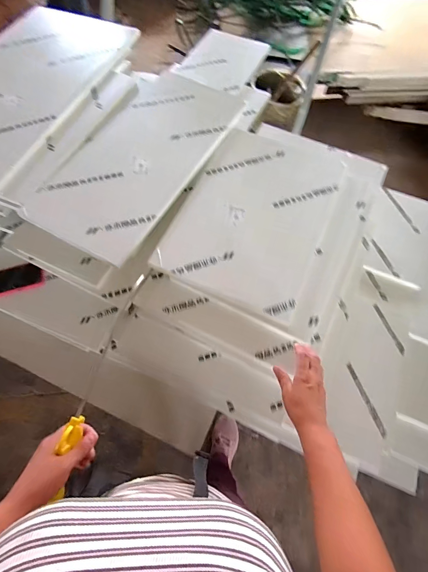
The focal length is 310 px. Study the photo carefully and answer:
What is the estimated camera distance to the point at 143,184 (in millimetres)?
827

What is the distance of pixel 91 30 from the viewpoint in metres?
1.110

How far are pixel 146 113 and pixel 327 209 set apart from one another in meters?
0.589

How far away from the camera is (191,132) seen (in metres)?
0.897

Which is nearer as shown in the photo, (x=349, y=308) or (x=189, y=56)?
(x=349, y=308)

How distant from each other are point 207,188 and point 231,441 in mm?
975

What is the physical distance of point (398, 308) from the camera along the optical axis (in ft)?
3.054

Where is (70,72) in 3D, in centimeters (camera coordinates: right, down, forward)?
(-46.2, -68.7, 100.7)

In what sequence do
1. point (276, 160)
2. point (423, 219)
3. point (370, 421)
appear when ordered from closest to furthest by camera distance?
1. point (370, 421)
2. point (276, 160)
3. point (423, 219)

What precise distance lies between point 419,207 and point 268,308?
2.651ft

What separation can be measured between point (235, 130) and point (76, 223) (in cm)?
53.5

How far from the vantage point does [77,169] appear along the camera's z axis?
0.838m

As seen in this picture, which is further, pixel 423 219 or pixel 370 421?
pixel 423 219

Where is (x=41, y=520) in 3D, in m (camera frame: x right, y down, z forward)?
(-0.150, 0.204, 0.272)

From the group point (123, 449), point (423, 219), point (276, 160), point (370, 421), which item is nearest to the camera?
point (370, 421)

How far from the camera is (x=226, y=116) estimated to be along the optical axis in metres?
0.933

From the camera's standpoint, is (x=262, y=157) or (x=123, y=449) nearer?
(x=262, y=157)

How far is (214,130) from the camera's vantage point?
0.902 metres

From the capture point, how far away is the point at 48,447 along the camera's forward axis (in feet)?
1.488

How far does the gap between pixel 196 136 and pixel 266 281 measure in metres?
0.490

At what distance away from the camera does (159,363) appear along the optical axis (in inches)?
36.27

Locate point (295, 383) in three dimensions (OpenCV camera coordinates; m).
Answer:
(0.145, 0.172, 0.556)

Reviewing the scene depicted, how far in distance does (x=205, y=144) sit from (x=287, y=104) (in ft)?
3.656
